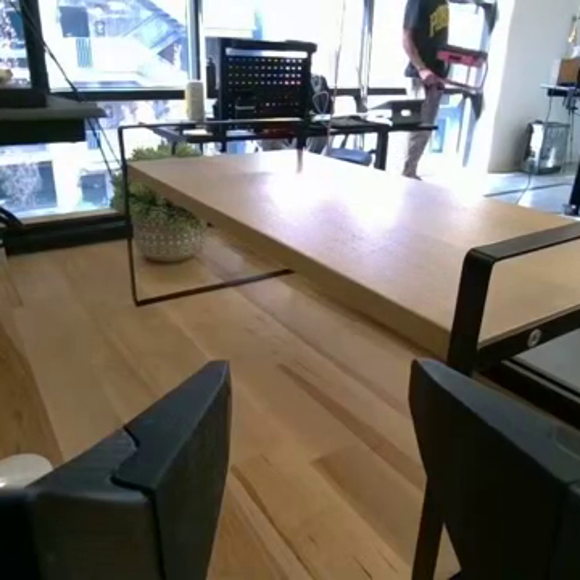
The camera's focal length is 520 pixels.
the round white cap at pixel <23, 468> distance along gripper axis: 10 cm.
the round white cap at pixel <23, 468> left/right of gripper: Left.
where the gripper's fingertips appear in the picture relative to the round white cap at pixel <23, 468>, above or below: Above.
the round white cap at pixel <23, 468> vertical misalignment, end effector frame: 11 cm down.
